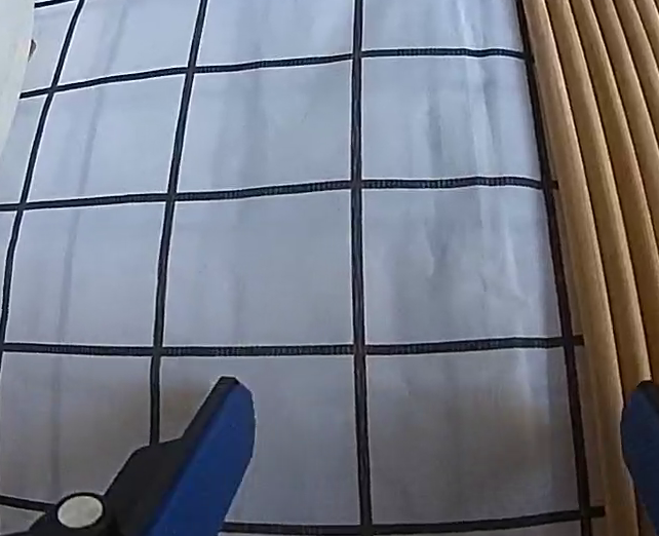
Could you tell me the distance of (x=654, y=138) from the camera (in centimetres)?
14.1

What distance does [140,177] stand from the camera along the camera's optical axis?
0.158 metres

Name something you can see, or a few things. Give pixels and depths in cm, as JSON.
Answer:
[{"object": "cloth", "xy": [286, 154], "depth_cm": 15.4}]

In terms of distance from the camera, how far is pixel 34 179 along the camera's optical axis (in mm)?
163

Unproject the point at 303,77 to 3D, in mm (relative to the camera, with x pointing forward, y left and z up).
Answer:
(162, 8, 50)

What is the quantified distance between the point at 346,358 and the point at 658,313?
0.071 meters

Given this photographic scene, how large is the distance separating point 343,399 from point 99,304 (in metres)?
0.064

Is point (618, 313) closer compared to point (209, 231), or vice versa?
point (618, 313)

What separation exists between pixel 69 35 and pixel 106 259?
0.269 feet

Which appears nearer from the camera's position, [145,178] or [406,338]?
[406,338]

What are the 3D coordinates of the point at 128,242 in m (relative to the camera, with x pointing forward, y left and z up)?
(0.153, 0.051, 0.006)

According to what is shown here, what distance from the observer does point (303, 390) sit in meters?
0.135

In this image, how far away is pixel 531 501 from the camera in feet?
0.396

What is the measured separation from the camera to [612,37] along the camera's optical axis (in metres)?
0.152

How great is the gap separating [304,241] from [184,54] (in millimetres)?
70

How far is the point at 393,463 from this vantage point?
127 mm

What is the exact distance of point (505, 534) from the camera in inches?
4.70
